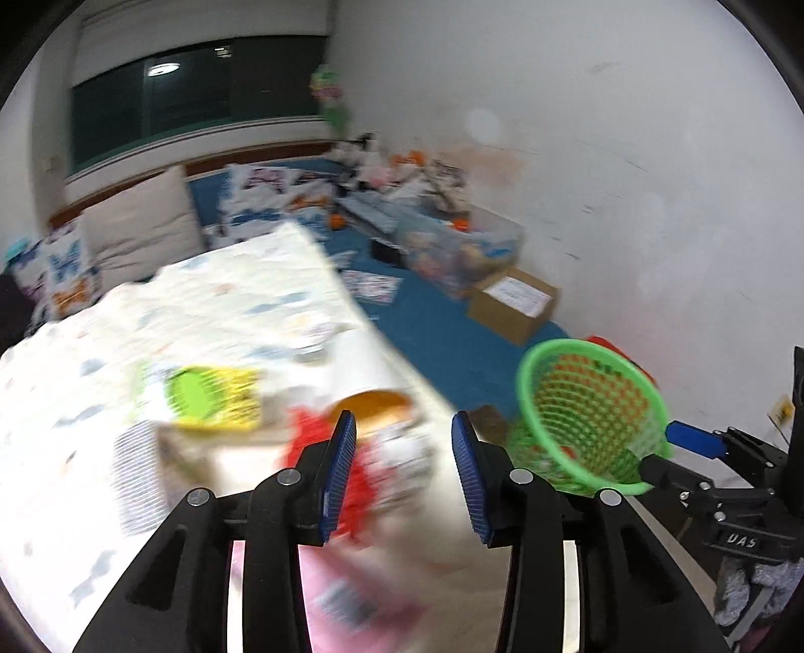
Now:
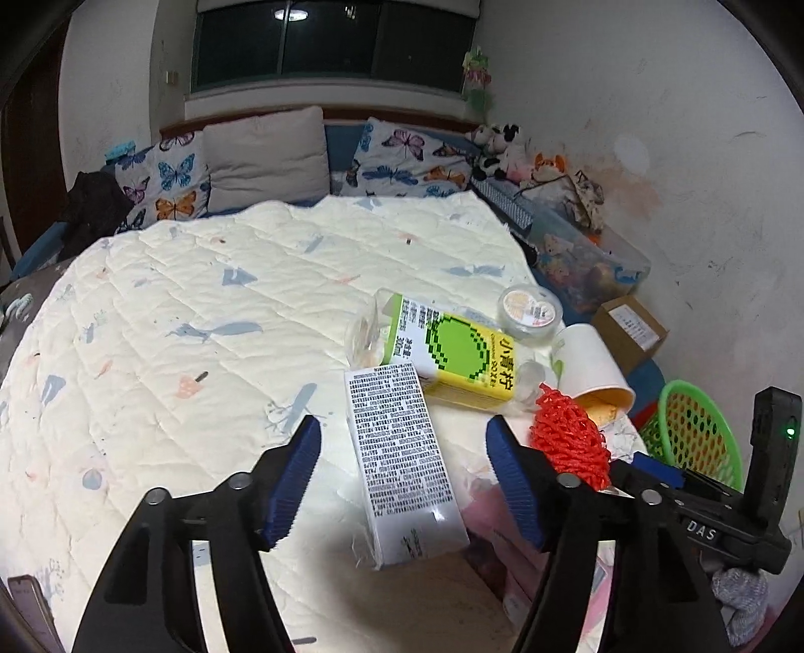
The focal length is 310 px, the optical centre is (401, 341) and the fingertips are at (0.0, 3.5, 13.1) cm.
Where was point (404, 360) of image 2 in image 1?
[142, 418]
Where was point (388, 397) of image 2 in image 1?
[131, 449]
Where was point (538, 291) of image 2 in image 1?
[333, 305]
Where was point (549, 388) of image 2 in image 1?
[300, 408]
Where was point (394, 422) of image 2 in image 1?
[134, 467]
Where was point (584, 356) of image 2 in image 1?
[345, 366]
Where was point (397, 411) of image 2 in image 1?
[135, 459]
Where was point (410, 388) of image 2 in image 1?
[144, 439]
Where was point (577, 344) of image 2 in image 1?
[341, 354]
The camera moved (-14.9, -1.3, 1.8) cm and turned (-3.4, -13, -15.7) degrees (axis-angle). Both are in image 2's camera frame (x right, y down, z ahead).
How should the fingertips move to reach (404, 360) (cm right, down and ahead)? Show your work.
In image 1: (142, 418)
Lens distortion: too large to triangulate
Depth by eye ≈ 18.2 cm
Right of the camera = (x - centre x) * depth / focal length = (404 - 401) * 18.2 / 310 = 0.2 cm
Down from the camera = (y - centre y) * depth / focal length = (360 - 341) * 18.2 / 310 = 1.1 cm
Offset = (right, down, depth) - fingertips = (0.2, 1.1, 18.2) - (0.0, 3.5, 13.1) = (0.2, -2.4, 5.1) cm
Is that point where the fingertips would close? no
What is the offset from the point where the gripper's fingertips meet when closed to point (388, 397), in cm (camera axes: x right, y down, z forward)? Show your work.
In image 1: (131, 449)
Lens distortion: too large to triangulate
Depth by eye ≈ 16.1 cm
Right of the camera = (x - centre x) * depth / focal length = (388 - 401) * 16.1 / 310 = -0.7 cm
Down from the camera = (y - centre y) * depth / focal length = (397 - 341) * 16.1 / 310 = 2.9 cm
Offset = (right, down, depth) - fingertips = (-0.7, 2.9, 16.1) - (0.0, 3.5, 13.1) = (-0.7, -0.6, 3.0) cm
Is that point where the fingertips would close? no
